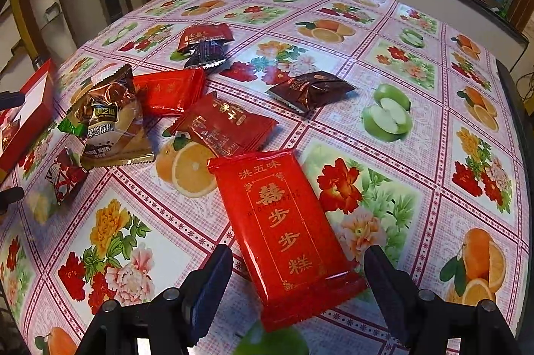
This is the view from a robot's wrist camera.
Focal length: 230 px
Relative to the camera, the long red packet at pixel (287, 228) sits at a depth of 13 cm.
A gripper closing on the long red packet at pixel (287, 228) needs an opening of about 5 cm.
